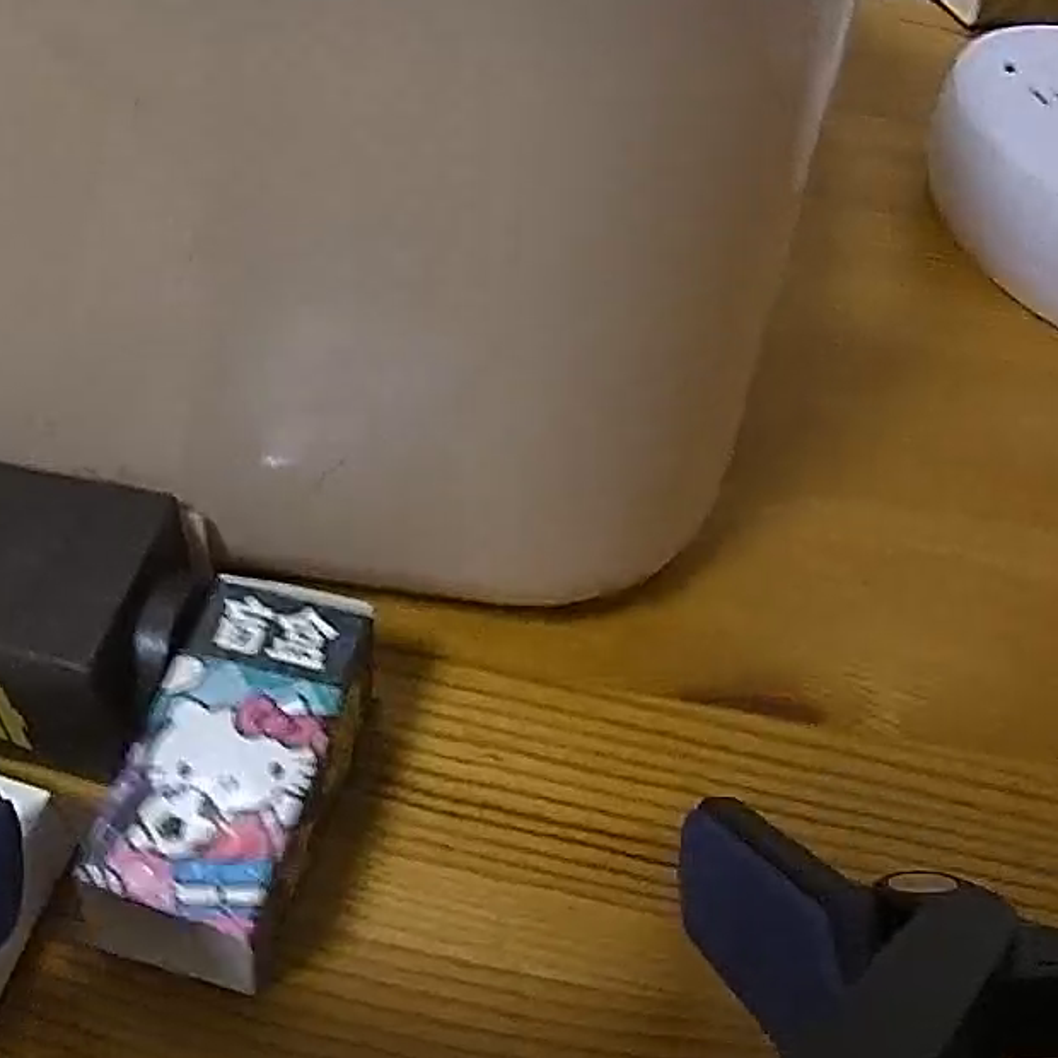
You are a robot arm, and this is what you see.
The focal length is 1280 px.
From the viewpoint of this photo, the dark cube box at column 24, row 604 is 166 mm away.
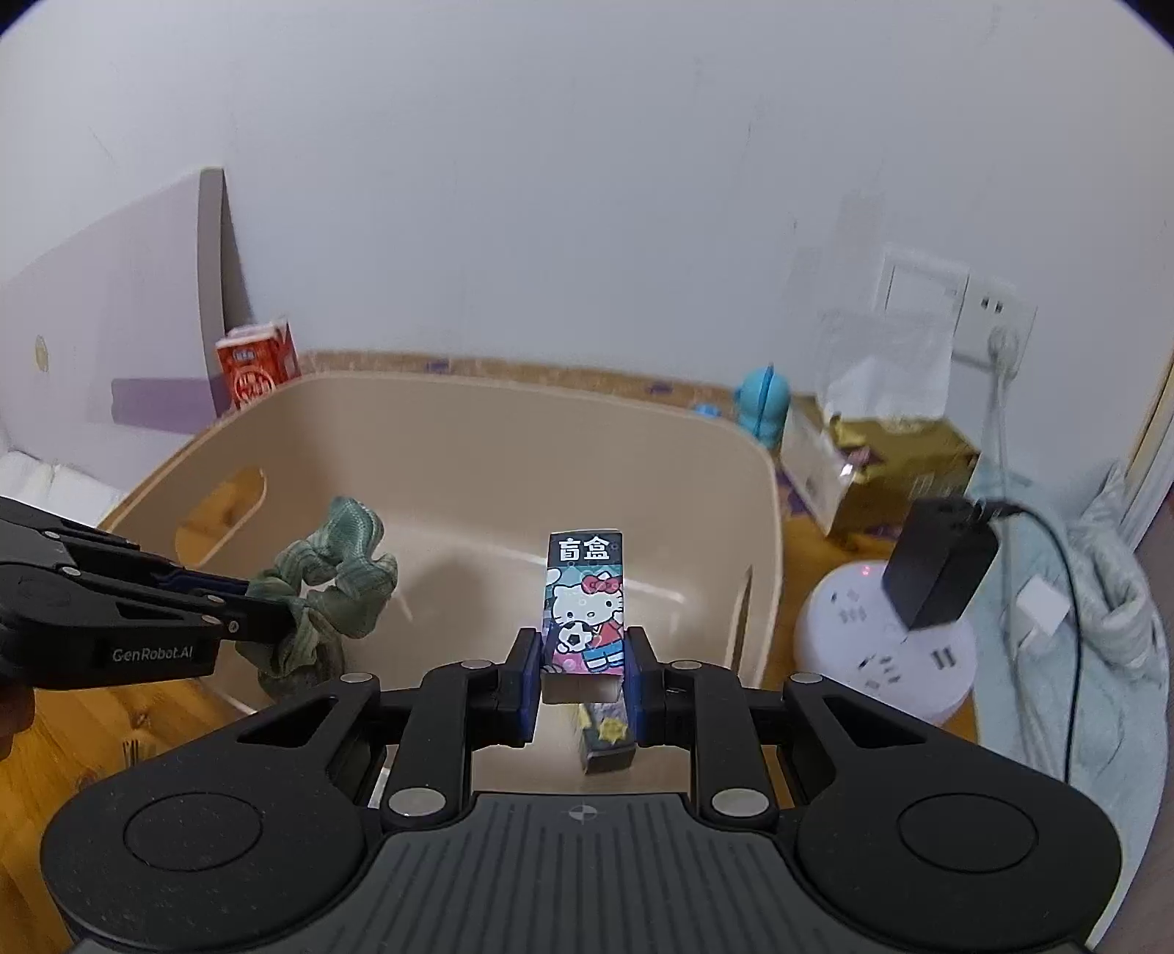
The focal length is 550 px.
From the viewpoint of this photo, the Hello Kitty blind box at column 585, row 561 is 153 mm away.
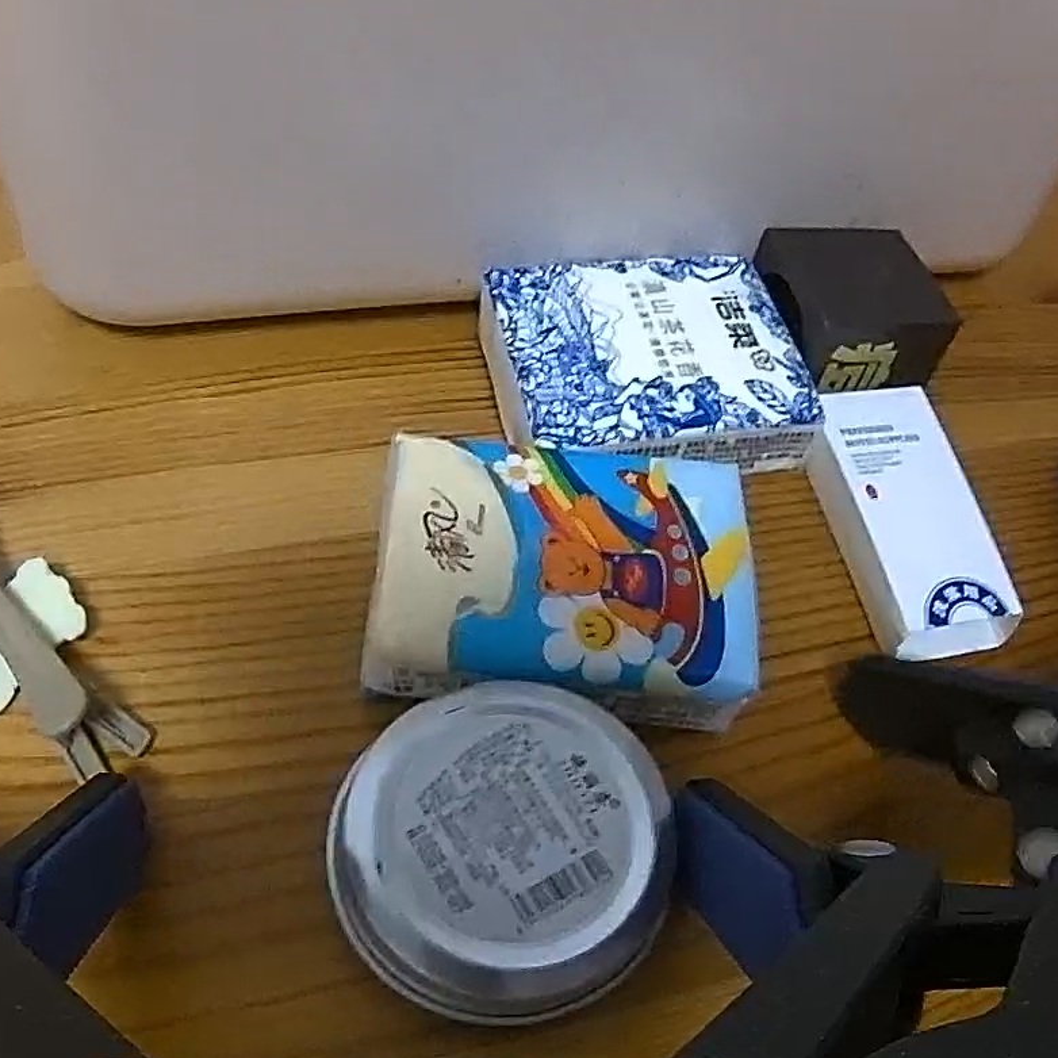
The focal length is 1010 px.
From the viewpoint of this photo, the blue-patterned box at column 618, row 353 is 192 mm away.
